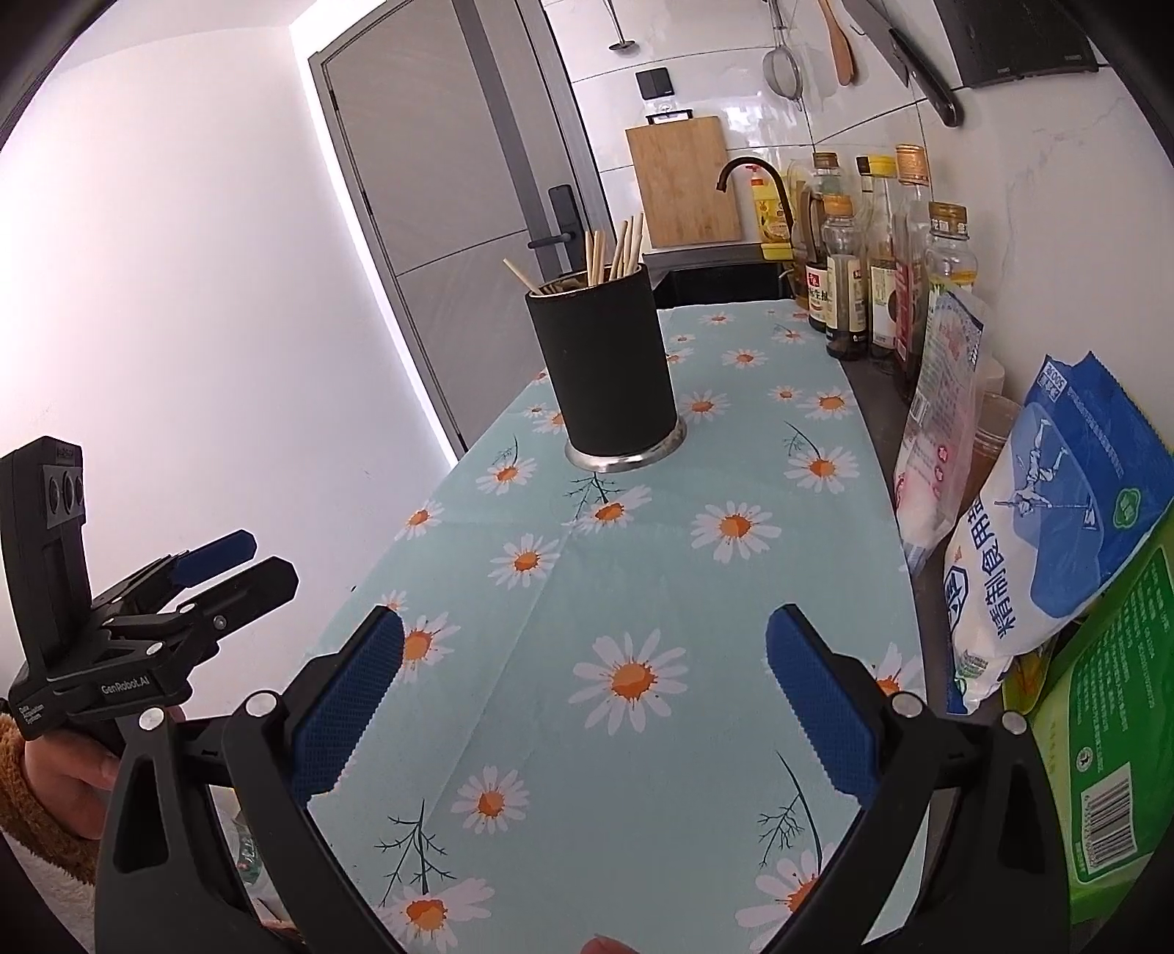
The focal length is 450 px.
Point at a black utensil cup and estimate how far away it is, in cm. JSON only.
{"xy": [601, 343], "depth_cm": 34.1}
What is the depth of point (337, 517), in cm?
144.7
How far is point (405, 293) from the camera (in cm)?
151.4
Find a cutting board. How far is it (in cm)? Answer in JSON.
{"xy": [679, 160], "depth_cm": 93.7}
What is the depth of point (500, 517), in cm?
39.0
